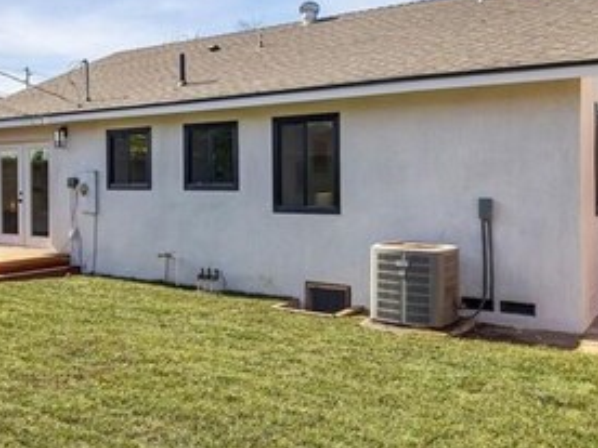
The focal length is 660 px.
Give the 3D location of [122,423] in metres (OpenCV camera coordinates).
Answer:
(-1.17, 1.30, 4.22)

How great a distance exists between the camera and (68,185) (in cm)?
1140

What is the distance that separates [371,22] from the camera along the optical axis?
11405 millimetres

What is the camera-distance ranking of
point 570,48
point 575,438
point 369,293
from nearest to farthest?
point 575,438 → point 570,48 → point 369,293

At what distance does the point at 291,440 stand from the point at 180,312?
4.05m

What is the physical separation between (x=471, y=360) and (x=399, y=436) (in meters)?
2.13

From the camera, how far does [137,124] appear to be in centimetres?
1056

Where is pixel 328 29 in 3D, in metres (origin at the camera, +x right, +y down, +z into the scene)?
(0.46, -3.50, 11.82)

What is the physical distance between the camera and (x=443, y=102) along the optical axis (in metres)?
8.03

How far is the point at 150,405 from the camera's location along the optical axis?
456 centimetres

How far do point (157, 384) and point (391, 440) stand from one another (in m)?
1.85

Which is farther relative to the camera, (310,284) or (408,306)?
(310,284)

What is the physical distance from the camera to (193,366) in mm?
5593

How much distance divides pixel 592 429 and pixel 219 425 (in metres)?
2.38

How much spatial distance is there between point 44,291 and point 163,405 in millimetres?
5384

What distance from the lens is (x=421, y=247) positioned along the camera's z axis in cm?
762

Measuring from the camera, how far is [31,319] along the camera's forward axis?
7227mm

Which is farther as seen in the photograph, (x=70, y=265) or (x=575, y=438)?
(x=70, y=265)

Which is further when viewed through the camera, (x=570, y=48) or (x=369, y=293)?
(x=369, y=293)

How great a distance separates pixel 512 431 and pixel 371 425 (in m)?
0.87

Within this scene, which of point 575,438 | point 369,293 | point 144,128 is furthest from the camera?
point 144,128

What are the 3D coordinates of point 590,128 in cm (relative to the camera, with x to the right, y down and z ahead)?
(323, -111, 806)

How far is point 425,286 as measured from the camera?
24.1 ft
